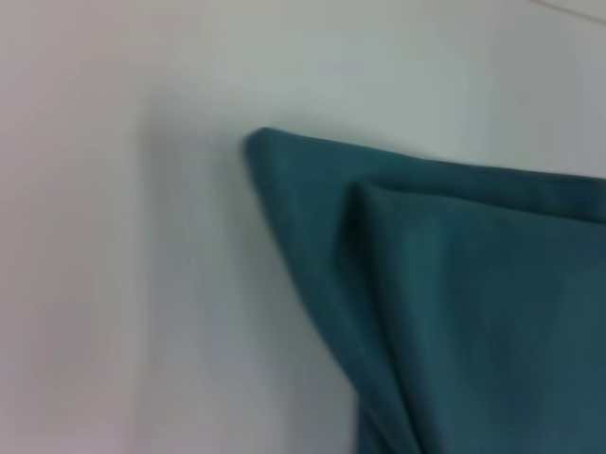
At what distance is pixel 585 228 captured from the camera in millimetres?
330

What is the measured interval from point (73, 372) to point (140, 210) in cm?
7.4

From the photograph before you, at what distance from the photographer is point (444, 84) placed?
325 millimetres

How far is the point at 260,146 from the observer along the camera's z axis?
277mm

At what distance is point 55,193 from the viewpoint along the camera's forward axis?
0.252 meters

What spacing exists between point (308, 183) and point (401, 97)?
0.259ft

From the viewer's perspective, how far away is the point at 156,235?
10.25 inches

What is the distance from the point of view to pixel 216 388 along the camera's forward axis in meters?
0.252

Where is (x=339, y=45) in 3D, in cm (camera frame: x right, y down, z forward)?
(2.3, -9.9, 31.0)

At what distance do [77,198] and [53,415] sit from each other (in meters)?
0.091

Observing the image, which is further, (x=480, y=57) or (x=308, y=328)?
(x=480, y=57)

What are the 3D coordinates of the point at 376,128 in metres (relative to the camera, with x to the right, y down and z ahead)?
(0.042, -0.054, 0.305)

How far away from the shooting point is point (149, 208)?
0.262 m

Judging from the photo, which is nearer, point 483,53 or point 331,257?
point 331,257

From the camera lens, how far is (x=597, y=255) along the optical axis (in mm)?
326

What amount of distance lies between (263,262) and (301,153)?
0.057 m
